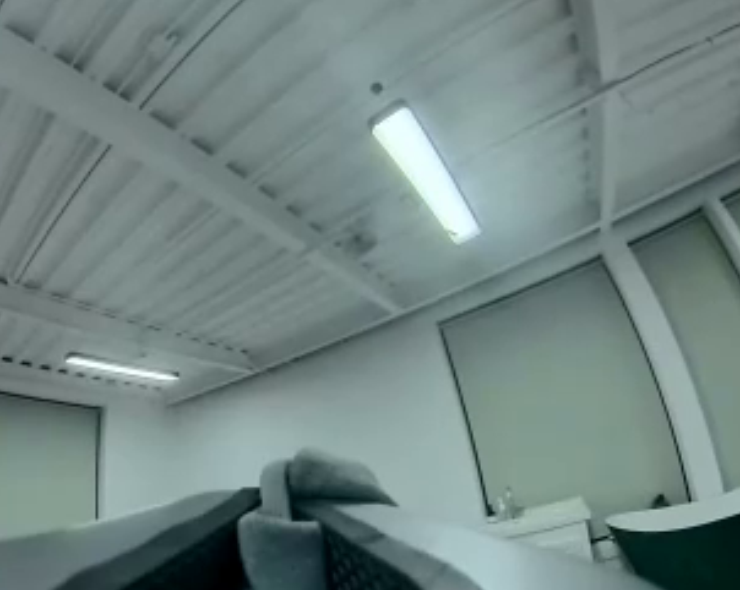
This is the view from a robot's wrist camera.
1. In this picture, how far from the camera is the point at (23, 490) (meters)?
2.788m
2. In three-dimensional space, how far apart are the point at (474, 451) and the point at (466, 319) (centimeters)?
118.2cm
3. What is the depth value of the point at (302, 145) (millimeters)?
1821mm
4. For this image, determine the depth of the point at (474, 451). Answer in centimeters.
306.6cm
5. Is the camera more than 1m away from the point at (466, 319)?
yes
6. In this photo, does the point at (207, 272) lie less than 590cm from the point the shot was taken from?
yes
